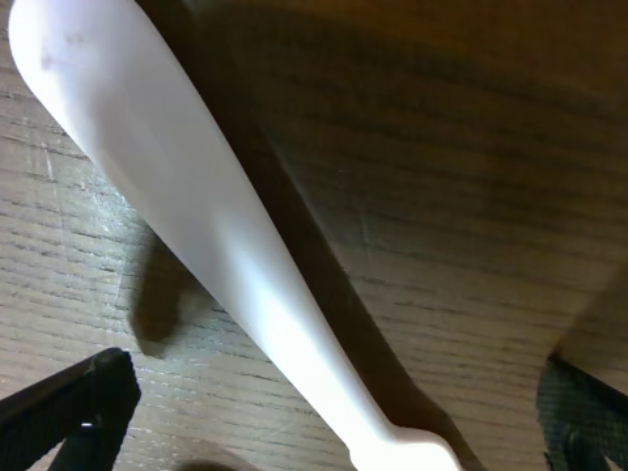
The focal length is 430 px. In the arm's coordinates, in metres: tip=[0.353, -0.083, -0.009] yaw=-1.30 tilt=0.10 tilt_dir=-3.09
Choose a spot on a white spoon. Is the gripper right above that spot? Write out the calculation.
White spoon: at (101, 69)
Going straight down, the gripper lands at: (330, 389)
Error right in the picture ≈ -0.034 m
Error up in the picture ≈ 0.068 m
Picture right, in the arm's axes = (cos(yaw), sin(yaw)) = (cos(-1.30), sin(-1.30)) = (0.267, -0.964)
Picture up, in the arm's axes = (-sin(yaw), cos(yaw)) = (0.964, 0.267)
Move = error right · picture right + error up · picture up = -0.034 · (0.267, -0.964) + 0.068 · (0.964, 0.267) = (0.056, 0.051) m
Goal = tip + move = (0.353, -0.083) + (0.056, 0.051) = (0.409, -0.032) m
Length of the move = √(0.056² + 0.051²) = 0.076 m
Lined up (within 0.02 m)? 0.076 ≥ 0.02, so no
